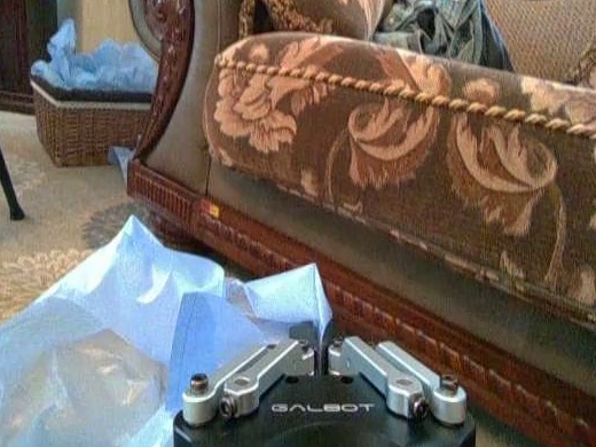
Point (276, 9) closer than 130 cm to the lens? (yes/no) Yes.
